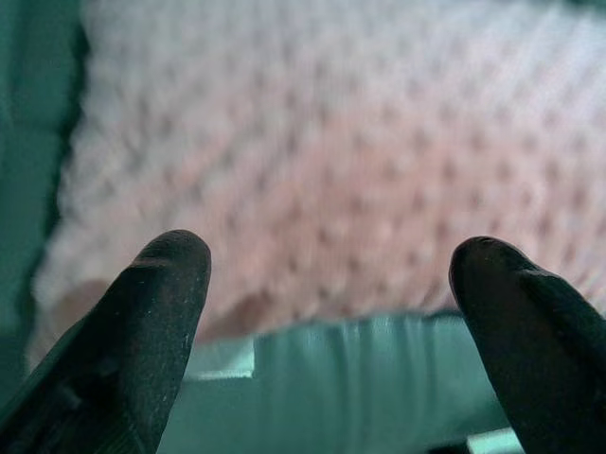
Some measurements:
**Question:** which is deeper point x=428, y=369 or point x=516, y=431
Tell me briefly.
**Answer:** Point x=428, y=369 sits farther back.

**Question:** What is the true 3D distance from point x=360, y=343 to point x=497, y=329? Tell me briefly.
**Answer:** They're about 0.154 m apart.

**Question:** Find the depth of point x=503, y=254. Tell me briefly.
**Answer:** Looks like 0.088 m.

